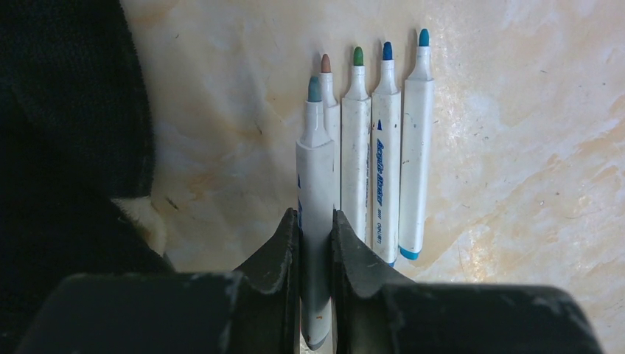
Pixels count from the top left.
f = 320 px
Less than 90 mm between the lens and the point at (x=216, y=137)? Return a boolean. False
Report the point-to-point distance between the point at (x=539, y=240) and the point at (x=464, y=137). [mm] 88 mm
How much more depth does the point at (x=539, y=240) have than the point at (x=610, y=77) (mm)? 36 mm
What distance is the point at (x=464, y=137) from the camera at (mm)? 155 mm
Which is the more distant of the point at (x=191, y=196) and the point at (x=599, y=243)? The point at (x=599, y=243)
